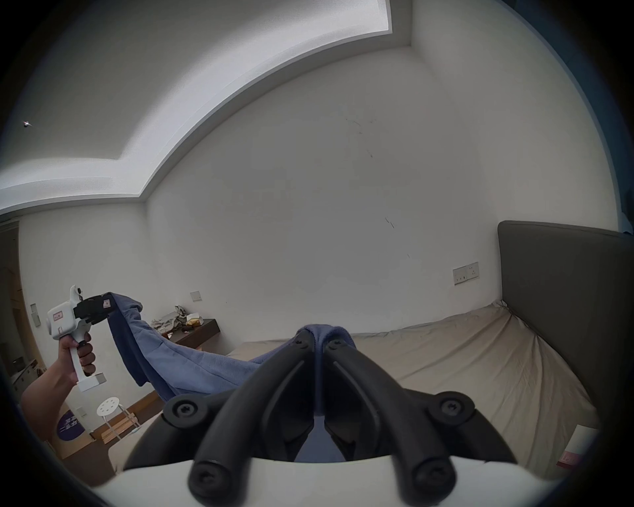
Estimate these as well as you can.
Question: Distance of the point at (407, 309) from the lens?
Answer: 100.6 cm.

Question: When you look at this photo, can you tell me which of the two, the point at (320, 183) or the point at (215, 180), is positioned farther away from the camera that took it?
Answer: The point at (215, 180).

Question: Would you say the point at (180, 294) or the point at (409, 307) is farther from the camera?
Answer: The point at (180, 294).

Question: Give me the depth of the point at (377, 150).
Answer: 91.4 cm.

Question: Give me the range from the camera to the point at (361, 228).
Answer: 102.1 cm.

